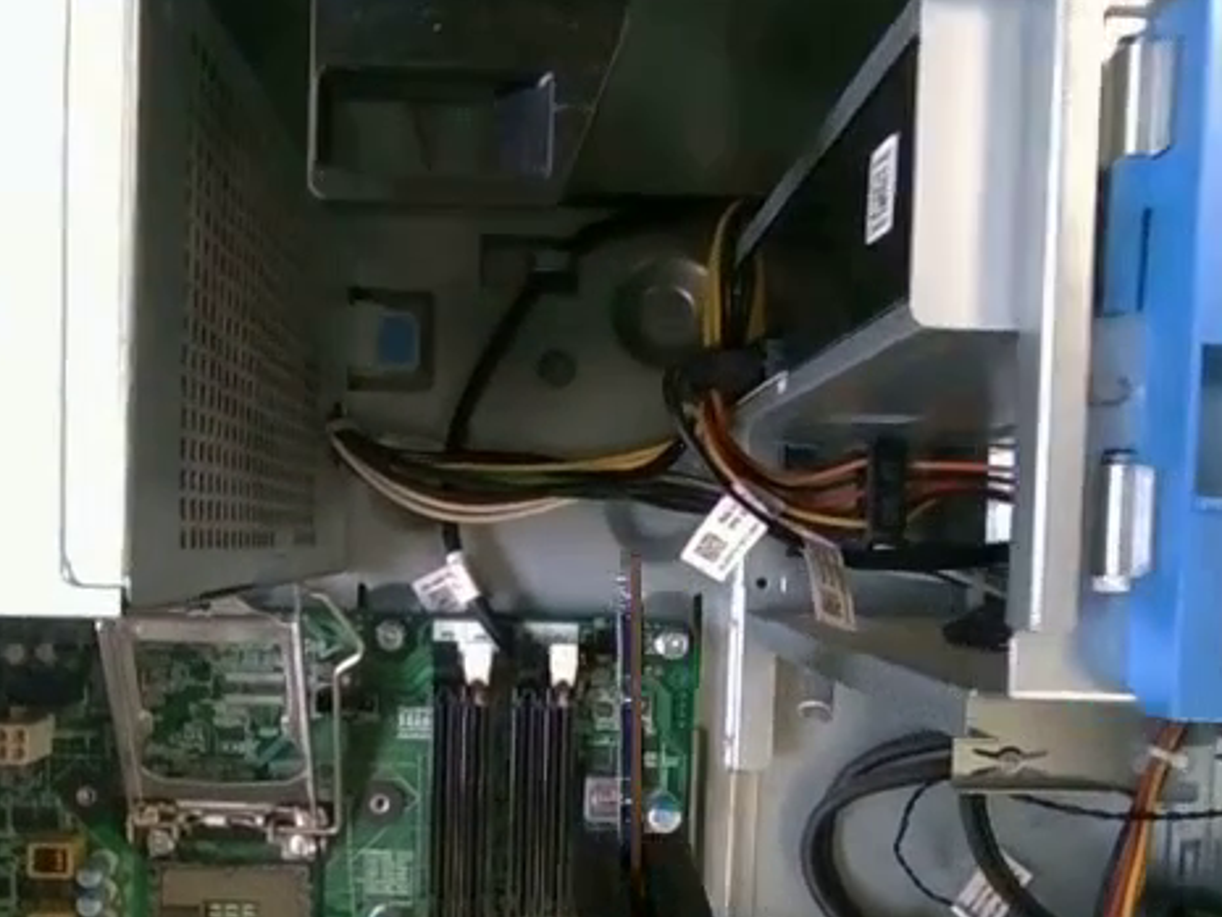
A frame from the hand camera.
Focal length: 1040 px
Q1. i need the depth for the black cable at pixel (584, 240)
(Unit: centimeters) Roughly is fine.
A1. About 27 centimeters

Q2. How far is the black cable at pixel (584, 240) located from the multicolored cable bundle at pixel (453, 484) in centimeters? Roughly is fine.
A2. About 7 centimeters

